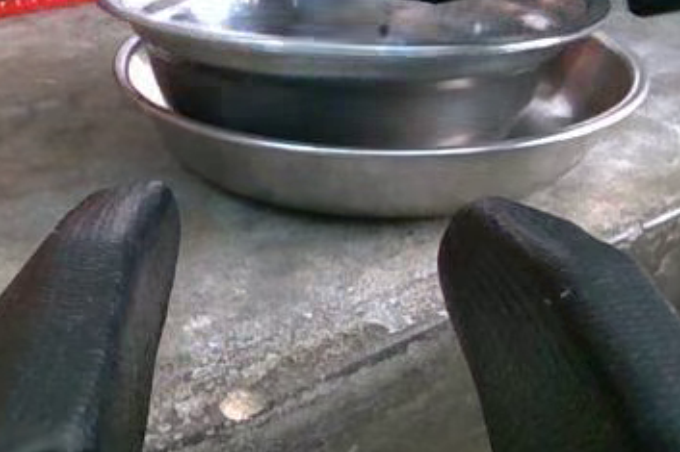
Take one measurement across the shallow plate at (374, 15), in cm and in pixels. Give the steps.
Physical size: about 13.3 cm
Edge pixels: (102, 4), (598, 24)
Size in pixels = sqrt((598 - 102)^2 + (24 - 4)^2) = 496 px
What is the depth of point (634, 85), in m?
0.21
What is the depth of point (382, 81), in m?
0.18
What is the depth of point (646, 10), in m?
0.20
